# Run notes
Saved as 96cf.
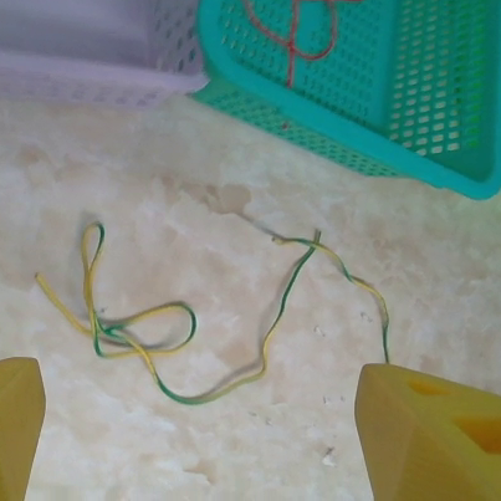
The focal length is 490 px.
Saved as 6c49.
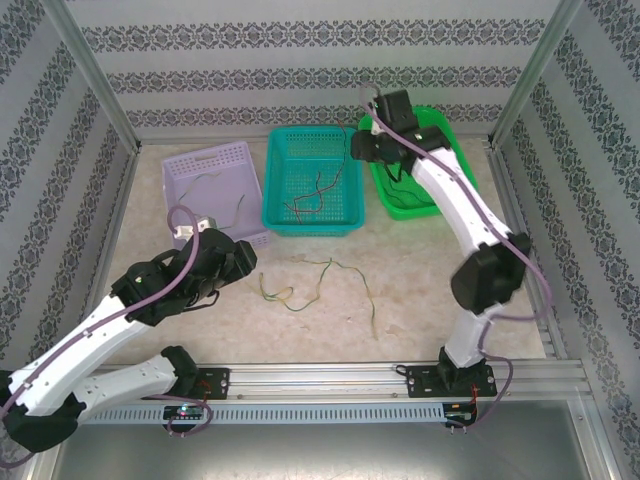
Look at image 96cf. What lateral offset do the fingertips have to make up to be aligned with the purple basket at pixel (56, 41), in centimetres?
Best guess: 9.9 centimeters to the left.
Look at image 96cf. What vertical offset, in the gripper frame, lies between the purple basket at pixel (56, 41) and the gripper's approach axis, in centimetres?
2.7 centimeters up in the wrist view.
